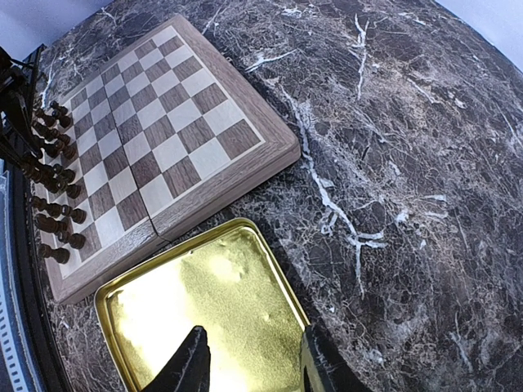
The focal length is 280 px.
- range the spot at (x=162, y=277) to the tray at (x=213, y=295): 2.0 in
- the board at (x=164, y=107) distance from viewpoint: 10.8 in
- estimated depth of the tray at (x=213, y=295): 8.9 in
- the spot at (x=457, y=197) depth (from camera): 8.5 in
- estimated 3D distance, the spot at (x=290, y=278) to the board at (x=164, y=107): 8.2 in
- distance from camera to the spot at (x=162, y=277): 9.3 in
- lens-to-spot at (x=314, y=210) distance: 9.4 in
